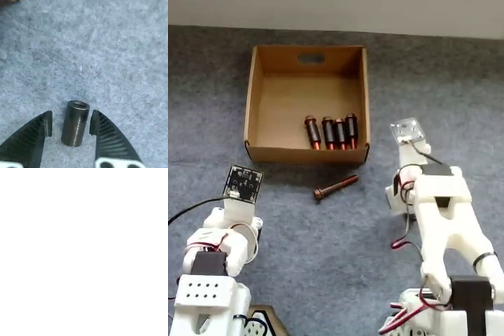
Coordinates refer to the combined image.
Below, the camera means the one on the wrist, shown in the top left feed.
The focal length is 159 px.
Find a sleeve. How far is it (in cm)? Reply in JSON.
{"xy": [75, 123], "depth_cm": 11.5}
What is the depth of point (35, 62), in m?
0.125
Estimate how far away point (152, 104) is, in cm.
14.0
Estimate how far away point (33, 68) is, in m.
0.126
